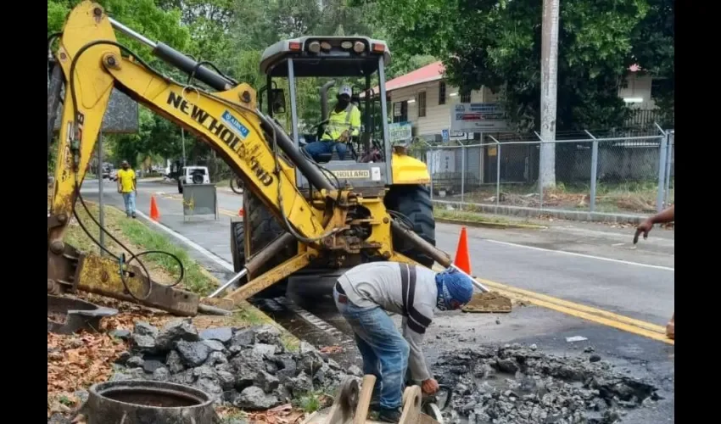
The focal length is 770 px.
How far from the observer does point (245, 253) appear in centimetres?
961

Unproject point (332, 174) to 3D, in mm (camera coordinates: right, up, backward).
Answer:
(-300, 411, -8352)

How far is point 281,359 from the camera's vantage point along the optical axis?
18.3 feet

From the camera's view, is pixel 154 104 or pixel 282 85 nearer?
pixel 154 104

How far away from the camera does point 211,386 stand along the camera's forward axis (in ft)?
16.9

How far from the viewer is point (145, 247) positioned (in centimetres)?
1362

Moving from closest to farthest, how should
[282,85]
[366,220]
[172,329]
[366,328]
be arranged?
[366,328] → [172,329] → [366,220] → [282,85]

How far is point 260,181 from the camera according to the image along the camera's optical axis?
7770 millimetres

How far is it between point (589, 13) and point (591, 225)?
302 inches

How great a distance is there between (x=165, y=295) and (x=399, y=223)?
110 inches

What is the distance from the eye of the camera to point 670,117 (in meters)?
24.4

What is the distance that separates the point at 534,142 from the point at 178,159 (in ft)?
137

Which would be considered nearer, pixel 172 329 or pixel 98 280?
pixel 172 329

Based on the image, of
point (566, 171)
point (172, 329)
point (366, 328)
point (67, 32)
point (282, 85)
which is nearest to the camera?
point (366, 328)

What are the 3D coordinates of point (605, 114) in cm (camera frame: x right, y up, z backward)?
(799, 317, -2503)

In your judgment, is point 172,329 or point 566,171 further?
point 566,171

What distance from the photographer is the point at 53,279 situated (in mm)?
6957

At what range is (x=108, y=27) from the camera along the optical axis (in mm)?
7051

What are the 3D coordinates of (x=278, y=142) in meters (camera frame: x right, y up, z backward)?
(-0.84, 0.71, -7.91)

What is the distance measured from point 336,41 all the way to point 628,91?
22669mm

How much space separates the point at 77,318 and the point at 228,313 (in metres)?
1.64

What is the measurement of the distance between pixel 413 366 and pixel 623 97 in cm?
2503

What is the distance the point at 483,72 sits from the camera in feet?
86.9
